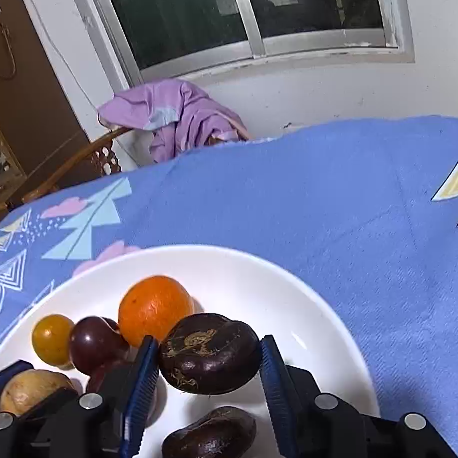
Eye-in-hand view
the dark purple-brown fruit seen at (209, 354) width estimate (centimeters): 4
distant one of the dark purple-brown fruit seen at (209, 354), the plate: plate
